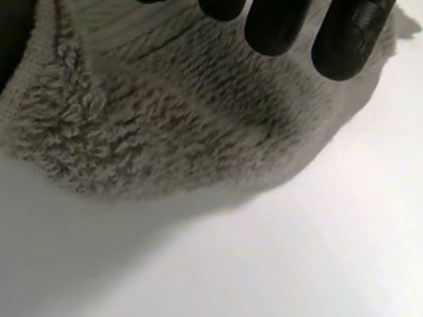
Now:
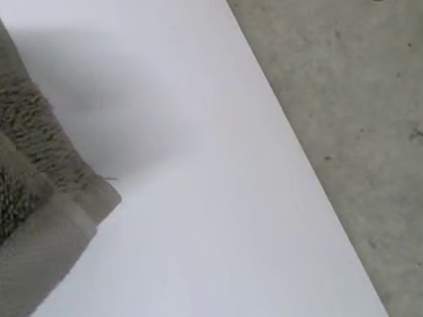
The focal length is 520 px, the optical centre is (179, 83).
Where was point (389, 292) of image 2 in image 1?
out of view
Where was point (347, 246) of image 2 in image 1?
out of view
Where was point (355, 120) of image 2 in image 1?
out of view
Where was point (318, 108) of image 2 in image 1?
out of view
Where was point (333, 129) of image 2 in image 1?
out of view
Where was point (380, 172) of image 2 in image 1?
out of view
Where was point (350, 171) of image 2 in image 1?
out of view
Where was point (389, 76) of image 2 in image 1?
out of view
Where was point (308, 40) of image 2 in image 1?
out of view
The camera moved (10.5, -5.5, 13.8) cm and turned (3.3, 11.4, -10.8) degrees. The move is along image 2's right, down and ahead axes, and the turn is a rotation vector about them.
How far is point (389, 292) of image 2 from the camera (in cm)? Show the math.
Same point in image 1: out of view, so can't triangulate
Depth by eye ≈ 51.2 cm
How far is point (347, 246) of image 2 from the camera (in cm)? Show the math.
Same point in image 1: out of view, so can't triangulate
Depth by eye ≈ 50.7 cm
